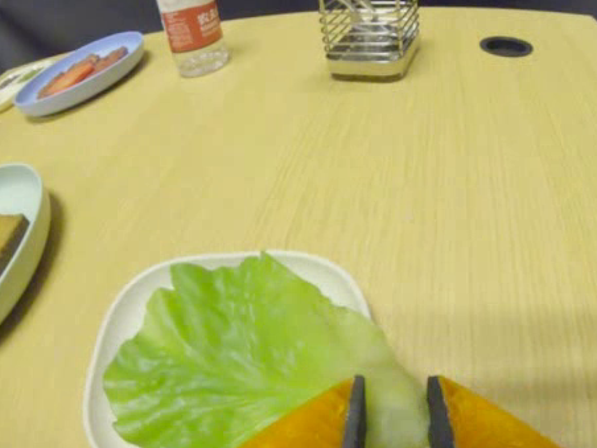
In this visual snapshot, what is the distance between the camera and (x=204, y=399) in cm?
14.9

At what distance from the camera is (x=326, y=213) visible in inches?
9.66

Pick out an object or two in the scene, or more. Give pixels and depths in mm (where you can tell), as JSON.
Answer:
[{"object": "pale round plate", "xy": [3, 194]}, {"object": "counter", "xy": [472, 188], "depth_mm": 235}, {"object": "wire holder", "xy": [370, 24]}, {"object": "blue plate", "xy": [118, 66], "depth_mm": 471}, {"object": "white tray", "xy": [114, 346]}, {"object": "leafy greens", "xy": [233, 360], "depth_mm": 164}]

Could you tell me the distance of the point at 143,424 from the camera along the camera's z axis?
0.464 feet

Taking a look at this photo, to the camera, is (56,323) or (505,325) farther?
(56,323)

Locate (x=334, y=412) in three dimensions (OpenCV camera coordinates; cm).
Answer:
(0.8, 6.7, 12.0)

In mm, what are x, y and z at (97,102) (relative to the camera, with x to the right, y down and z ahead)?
(-265, -164, 474)

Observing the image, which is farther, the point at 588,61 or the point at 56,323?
the point at 588,61

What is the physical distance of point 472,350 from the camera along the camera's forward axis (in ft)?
0.536

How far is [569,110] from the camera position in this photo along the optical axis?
0.893 ft

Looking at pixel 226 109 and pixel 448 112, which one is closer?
pixel 448 112

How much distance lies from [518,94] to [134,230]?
0.319 metres

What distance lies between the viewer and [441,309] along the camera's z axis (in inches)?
7.17

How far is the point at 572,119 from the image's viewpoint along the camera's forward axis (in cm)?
26.4

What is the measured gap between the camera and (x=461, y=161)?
0.836 ft

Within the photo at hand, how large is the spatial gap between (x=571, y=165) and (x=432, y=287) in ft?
0.456

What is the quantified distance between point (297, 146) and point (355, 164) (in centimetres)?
5.3

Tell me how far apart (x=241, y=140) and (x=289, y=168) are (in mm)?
65
